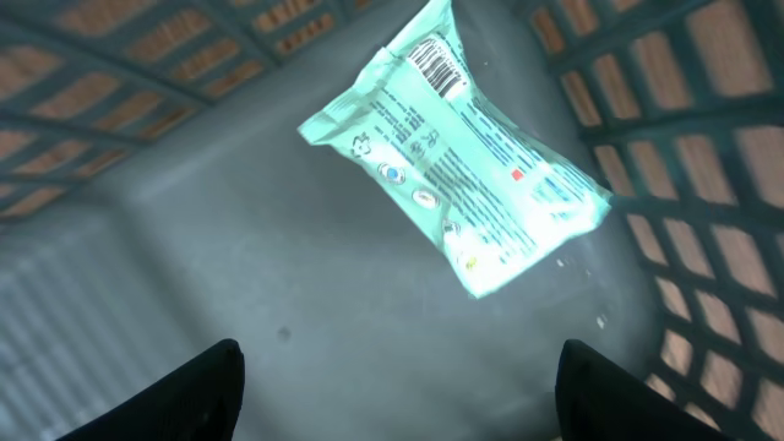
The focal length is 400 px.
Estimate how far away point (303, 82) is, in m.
0.191
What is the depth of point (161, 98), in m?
0.162
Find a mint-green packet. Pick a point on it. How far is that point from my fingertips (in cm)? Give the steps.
Where the fingertips would meet: at (390, 363), depth ≈ 9.5 cm
Mint-green packet: at (459, 147), depth ≈ 17.4 cm
Forward = object depth - fingertip depth = 17.4 - 9.5 = 7.9 cm
Right of the fingertips ≈ 3.0 cm
Down from the fingertips ≈ -6.7 cm
Total distance = sqrt(forward^2 + right^2 + down^2) = sqrt(7.9^2 + 3.0^2 + (-6.7)^2) = 10.8 cm
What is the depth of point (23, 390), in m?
0.226
